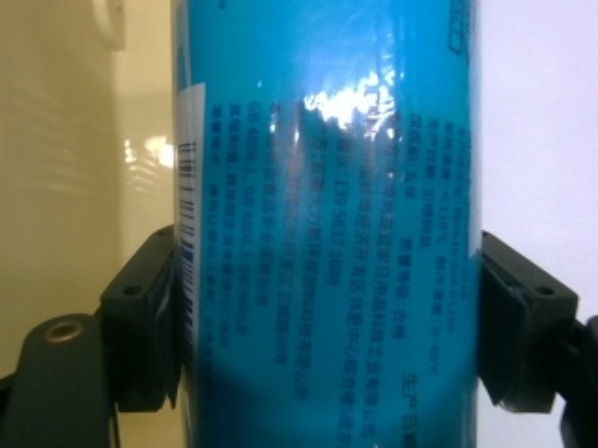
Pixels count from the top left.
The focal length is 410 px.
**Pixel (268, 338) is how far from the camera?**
I'd estimate 2.6in.

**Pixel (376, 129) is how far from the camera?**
I'd estimate 2.5in.

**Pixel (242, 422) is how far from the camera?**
I'd estimate 2.7in.

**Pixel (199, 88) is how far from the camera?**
I'd estimate 2.7in.

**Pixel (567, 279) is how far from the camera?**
I'd estimate 13.7in.

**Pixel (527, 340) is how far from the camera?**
I'd estimate 2.8in.

